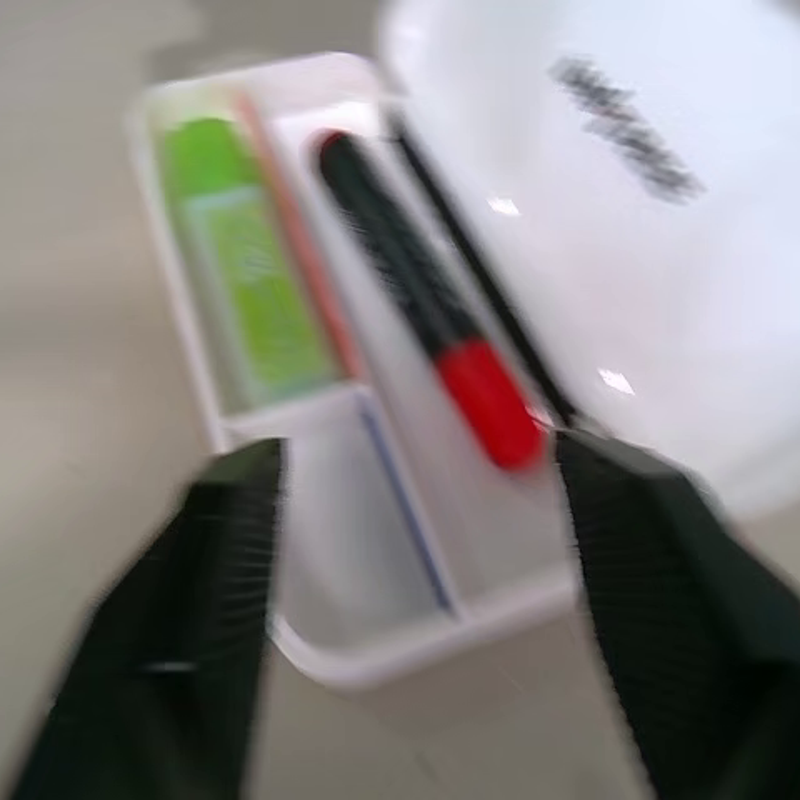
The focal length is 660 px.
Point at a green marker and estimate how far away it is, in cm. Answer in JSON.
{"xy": [280, 359], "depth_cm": 17.2}
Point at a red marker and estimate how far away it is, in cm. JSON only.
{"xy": [484, 390], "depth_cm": 16.9}
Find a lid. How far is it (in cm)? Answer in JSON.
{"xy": [680, 170], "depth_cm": 15.1}
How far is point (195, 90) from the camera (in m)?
0.24
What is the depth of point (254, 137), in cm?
22.5
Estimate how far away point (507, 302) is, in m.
0.19
